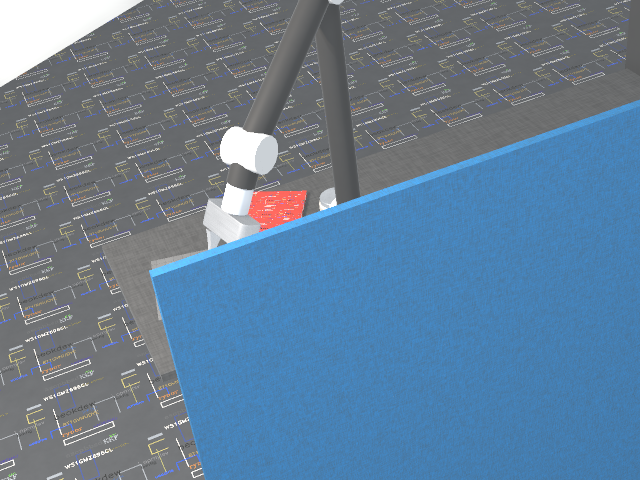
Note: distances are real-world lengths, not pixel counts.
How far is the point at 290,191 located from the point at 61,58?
271.8cm

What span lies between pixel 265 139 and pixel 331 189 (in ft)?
2.452

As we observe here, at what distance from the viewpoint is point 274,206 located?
2.783 m

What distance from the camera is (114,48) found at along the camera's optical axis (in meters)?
5.160

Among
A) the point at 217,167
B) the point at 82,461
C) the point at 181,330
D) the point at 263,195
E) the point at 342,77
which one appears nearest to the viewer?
the point at 181,330

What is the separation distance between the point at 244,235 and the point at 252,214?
0.817 m

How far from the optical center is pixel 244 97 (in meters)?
4.626

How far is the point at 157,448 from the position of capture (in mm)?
3022

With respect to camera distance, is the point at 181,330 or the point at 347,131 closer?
the point at 181,330

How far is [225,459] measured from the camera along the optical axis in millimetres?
2016

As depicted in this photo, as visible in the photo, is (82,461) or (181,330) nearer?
(181,330)

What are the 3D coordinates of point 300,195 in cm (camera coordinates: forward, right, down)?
(281.2, -5.4, -12.3)

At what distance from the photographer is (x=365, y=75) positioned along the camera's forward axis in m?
4.671

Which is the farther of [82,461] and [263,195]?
[82,461]

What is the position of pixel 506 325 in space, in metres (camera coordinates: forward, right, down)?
(2.151, 0.394, 0.180)

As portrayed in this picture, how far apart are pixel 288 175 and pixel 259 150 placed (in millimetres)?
2178

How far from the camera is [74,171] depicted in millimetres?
4281

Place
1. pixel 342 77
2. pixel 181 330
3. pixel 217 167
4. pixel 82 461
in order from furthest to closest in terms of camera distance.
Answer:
pixel 217 167, pixel 82 461, pixel 342 77, pixel 181 330

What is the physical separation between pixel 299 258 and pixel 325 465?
1.838 feet

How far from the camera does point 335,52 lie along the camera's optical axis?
2.134 meters

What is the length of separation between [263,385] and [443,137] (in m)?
1.286

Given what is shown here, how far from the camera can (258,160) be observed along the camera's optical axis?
192.0 cm

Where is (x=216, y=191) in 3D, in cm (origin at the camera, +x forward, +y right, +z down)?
(405.4, -41.2, -19.3)
